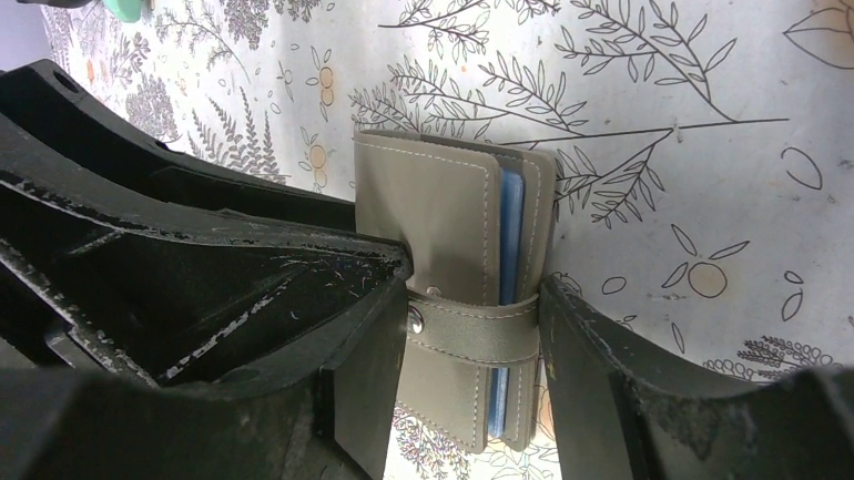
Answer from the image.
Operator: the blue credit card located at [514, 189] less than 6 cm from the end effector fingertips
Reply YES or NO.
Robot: YES.
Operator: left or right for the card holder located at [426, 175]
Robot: Left, judging by the image.
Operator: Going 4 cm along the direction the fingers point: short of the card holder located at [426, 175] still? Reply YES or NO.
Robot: NO.
